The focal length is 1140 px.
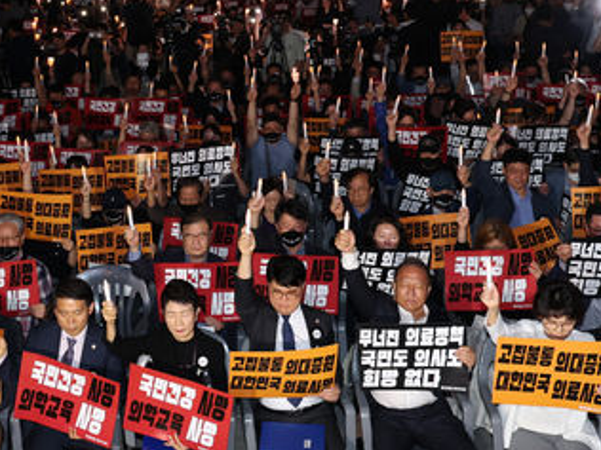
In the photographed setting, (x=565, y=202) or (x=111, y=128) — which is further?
(x=111, y=128)

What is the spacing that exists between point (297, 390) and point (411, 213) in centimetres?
362

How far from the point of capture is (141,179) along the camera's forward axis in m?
9.77

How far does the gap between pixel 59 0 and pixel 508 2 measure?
12845 millimetres

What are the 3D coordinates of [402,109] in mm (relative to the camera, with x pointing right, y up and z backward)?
(1128, 1300, -13013)

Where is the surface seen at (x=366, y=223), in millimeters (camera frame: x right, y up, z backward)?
(524, 15, -9356)

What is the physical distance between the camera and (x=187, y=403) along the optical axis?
6246 mm

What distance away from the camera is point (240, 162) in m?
12.3

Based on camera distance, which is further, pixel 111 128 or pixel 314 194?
pixel 111 128

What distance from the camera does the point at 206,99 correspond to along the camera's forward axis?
1372 cm

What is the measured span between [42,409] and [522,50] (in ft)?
44.8

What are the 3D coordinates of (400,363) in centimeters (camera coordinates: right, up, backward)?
(56, -79, -659)

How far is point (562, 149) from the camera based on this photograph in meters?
11.1

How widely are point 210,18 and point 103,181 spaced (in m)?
11.6

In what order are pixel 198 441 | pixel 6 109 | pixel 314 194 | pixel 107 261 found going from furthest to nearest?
1. pixel 6 109
2. pixel 314 194
3. pixel 107 261
4. pixel 198 441

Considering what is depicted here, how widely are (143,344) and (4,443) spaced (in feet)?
3.34

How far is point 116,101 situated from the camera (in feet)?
43.0

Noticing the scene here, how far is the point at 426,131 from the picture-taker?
36.9 ft

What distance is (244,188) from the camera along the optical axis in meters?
10.3

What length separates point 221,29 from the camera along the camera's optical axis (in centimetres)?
2167

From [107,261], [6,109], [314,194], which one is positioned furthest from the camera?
[6,109]

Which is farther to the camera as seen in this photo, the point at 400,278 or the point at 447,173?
the point at 447,173

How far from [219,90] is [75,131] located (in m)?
2.48
